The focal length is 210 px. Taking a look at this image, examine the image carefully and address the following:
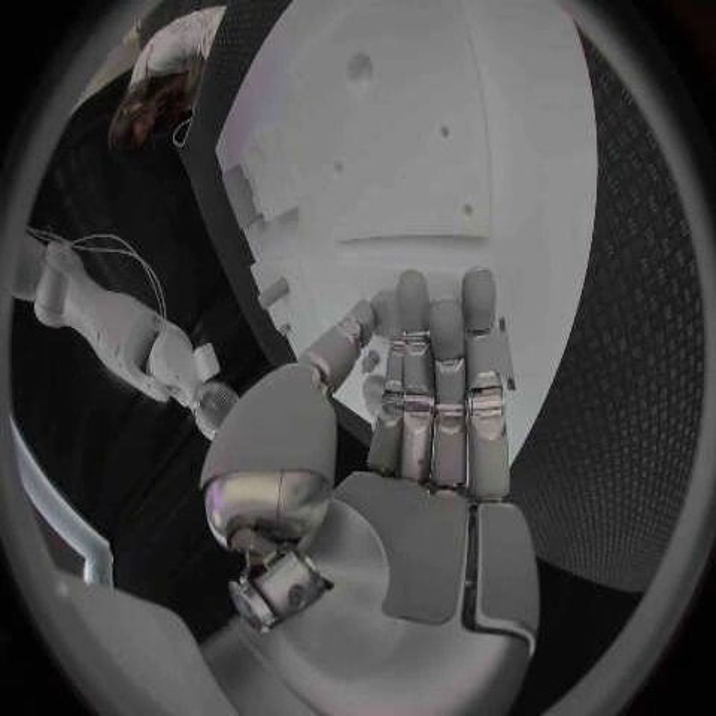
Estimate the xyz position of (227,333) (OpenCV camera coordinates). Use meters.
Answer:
(-0.810, -0.125, 1.077)

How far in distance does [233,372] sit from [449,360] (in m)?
1.373

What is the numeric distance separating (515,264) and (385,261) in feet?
0.262

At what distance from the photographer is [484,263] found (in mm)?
91

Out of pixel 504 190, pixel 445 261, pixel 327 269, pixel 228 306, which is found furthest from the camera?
pixel 228 306

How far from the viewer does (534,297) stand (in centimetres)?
8.0

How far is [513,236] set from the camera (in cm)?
7.4

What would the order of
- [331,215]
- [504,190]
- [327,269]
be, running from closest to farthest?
[504,190] < [331,215] < [327,269]

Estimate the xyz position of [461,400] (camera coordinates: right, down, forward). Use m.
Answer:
(0.047, 0.016, 0.087)

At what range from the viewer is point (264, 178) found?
0.463 ft

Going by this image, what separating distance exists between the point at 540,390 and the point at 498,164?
0.109 m

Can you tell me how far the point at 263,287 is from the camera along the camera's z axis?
0.910ft

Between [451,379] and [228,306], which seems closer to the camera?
[451,379]

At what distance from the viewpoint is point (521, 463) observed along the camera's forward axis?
14.3 cm

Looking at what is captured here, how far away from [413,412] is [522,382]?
0.268ft

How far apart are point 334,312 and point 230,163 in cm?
20.9

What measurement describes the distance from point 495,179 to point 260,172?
182 millimetres

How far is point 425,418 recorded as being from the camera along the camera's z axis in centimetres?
9.4

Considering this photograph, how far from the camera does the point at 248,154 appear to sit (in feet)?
0.434

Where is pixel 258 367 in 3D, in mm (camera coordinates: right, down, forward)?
(-700, 48, 1295)

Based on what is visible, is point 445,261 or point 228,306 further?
point 228,306

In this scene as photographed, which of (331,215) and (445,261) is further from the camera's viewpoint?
(331,215)

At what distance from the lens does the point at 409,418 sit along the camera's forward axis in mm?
96
